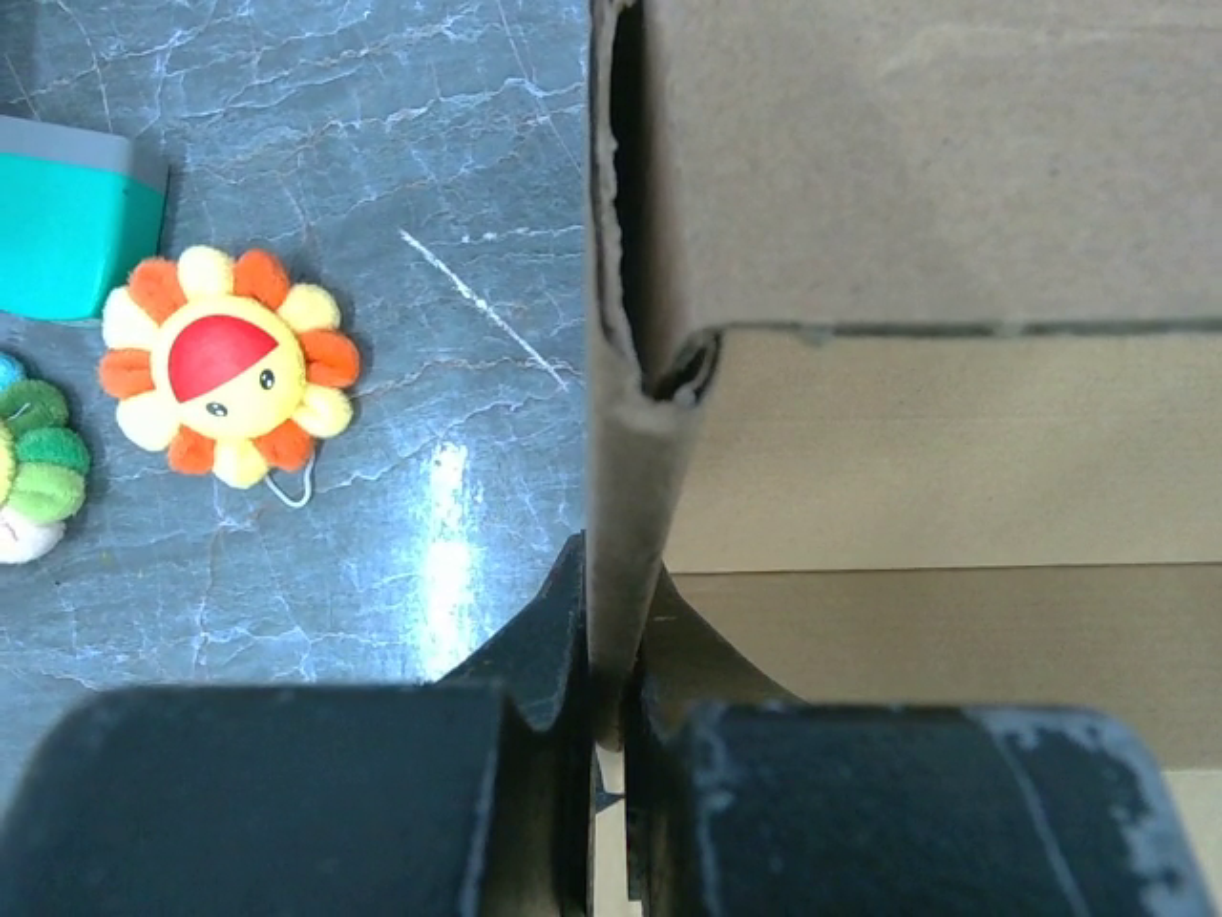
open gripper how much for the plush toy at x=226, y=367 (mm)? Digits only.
66
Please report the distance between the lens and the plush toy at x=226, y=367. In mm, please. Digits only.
201
